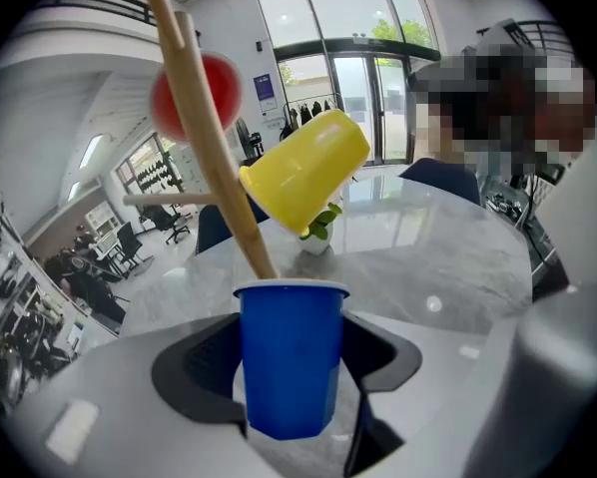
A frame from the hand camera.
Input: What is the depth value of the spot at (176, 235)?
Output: The estimated depth of the spot at (176, 235) from the camera is 288.2 cm.
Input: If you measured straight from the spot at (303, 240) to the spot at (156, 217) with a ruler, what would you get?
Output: The actual distance between the spot at (303, 240) and the spot at (156, 217) is close to 398.9 cm.
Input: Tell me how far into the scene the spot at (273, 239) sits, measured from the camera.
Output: The image puts the spot at (273, 239) at a depth of 40.5 cm.
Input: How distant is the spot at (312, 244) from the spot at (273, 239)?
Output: From the spot at (273, 239) to the spot at (312, 244) it is 14.2 cm.
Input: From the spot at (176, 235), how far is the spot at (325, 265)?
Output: Measured in 3D, the distance from the spot at (176, 235) to the spot at (325, 265) is 387.8 cm.
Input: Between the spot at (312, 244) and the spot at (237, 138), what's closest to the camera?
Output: Measured from the camera, the closer of the spot at (312, 244) and the spot at (237, 138) is the spot at (312, 244).
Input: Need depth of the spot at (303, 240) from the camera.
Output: From the lens, the spot at (303, 240) is about 30.1 cm away.
